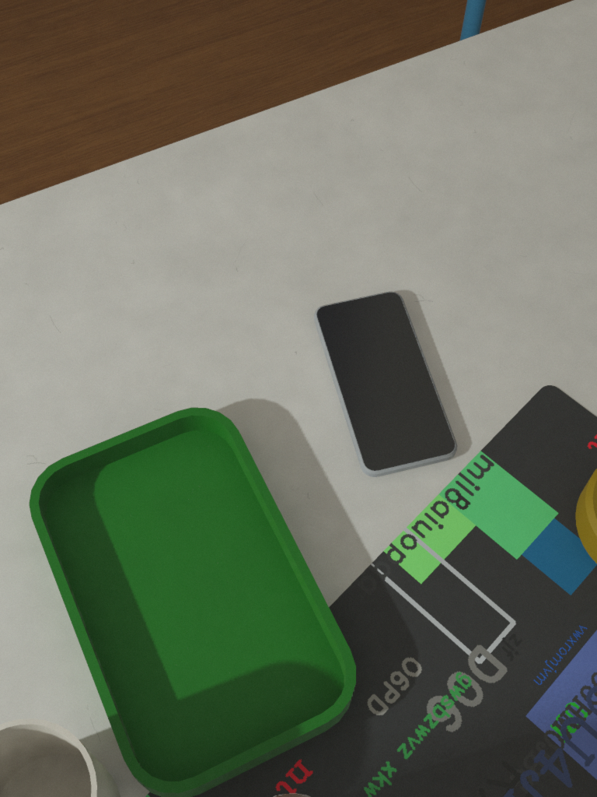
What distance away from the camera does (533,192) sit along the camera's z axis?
33.88 inches

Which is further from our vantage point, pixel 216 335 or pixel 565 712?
pixel 216 335

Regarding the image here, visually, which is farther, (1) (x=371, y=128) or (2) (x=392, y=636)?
(1) (x=371, y=128)

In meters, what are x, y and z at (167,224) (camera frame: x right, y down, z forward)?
(-0.108, -0.144, 0.841)

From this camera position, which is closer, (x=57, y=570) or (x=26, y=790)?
(x=26, y=790)

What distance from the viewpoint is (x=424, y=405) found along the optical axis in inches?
29.56

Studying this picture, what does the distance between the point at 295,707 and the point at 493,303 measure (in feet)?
1.152

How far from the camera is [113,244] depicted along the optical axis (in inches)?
32.69

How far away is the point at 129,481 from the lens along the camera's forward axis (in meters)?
0.724

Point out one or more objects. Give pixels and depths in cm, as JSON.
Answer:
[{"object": "tray", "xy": [190, 602], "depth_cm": 68.2}]

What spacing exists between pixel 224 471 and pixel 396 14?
4.490 feet

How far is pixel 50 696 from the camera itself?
654 millimetres

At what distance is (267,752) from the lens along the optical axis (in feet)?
2.011

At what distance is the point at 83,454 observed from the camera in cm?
70.9

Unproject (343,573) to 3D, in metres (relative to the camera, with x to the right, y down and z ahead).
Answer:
(0.031, 0.120, 0.696)

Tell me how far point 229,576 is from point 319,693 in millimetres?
99

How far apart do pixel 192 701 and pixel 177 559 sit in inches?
3.81

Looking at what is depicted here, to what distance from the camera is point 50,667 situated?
66.3 cm
